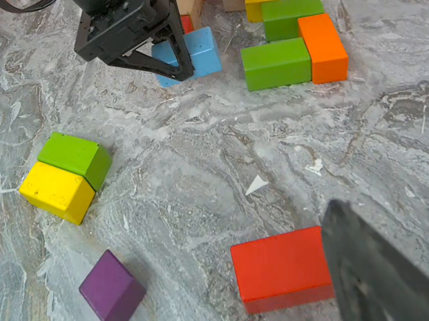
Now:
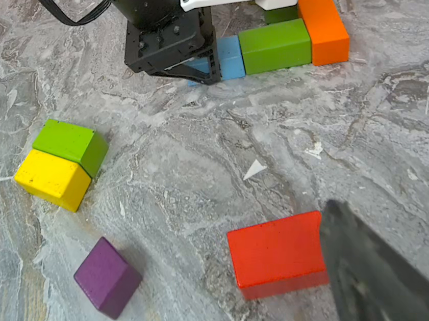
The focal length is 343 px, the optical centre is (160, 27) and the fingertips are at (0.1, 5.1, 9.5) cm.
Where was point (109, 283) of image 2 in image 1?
[114, 295]
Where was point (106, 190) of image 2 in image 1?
[110, 203]
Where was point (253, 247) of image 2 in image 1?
[256, 261]
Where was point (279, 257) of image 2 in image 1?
[281, 271]
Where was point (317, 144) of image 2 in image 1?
[317, 161]
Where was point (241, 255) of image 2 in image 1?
[244, 268]
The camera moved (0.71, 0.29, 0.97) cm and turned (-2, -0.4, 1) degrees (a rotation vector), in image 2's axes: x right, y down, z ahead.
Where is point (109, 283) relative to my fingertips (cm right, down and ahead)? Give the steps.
In image 1: (114, 295)
Lens distortion: small
Without the rotation = (114, 295) rotated by (2, 0.4, -1) degrees = (122, 277)
Parallax in x = 122 − 109 = 13 px
Pixels from centre = 122 − 160 = -38 px
Depth = (focal length × move right − pixels from centre × move ahead) ÷ parallax = (343 × 0.71 − (-38) × 0.97) ÷ 13 = (243.53 − (-36.86)) ÷ 13 = 280.39 ÷ 13 = 21.6 cm
Right of the camera ≈ -3.2 cm
Down from the camera ≈ 15.1 cm
From the fingertips = (right, down, depth) − fingertips = (-3.2, 15.1, 21.6) − (0.1, 5.1, 9.5) = (-3.3, 10.0, 12.1) cm
Between the fingers? no
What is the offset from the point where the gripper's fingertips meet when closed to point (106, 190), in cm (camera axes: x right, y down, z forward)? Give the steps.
In image 1: (110, 203)
Lens distortion: small
Without the rotation = (110, 203) rotated by (2, 0.4, -1) degrees = (116, 189)
Parallax in x = 116 − 106 = 10 px
Pixels from centre = 116 − 160 = -44 px
Depth = (focal length × move right − pixels from centre × move ahead) ÷ parallax = (343 × 0.71 − (-44) × 0.97) ÷ 10 = (243.53 − (-42.68)) ÷ 10 = 286.21 ÷ 10 = 28.6 cm
Right of the camera ≈ -4.5 cm
Down from the camera ≈ 12.8 cm
From the fingertips = (right, down, depth) − fingertips = (-4.5, 12.8, 28.6) − (0.1, 5.1, 9.5) = (-4.6, 7.7, 19.1) cm
Between the fingers? no
